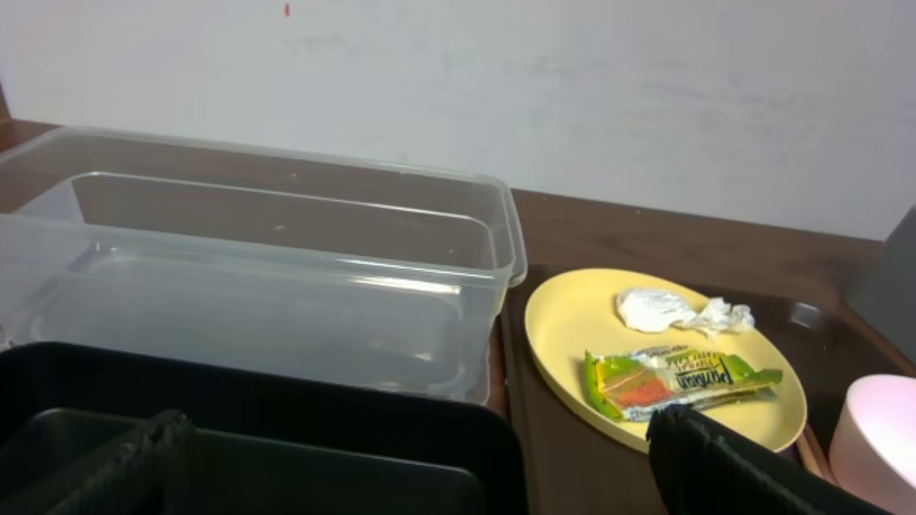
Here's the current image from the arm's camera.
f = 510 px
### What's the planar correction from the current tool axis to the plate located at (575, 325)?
To line the gripper up with the plate located at (575, 325) in its own frame, it should move 0.119 metres right and 0.147 metres down.

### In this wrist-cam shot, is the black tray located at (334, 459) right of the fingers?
no

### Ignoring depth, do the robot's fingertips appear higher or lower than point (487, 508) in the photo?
The robot's fingertips are higher in the photo.

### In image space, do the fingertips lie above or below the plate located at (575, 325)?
The fingertips appear below the plate located at (575, 325) in the image.

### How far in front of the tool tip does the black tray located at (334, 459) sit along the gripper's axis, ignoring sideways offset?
The remaining forward travel before the fingers are even with the black tray located at (334, 459) is 0.125 metres.

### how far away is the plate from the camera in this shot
Looking through the camera, the plate is about 0.388 metres away.

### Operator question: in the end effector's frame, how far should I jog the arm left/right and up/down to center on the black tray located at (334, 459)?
The sideways and vertical offset from the gripper's axis to the black tray located at (334, 459) is 0.046 metres left and 0.146 metres down.

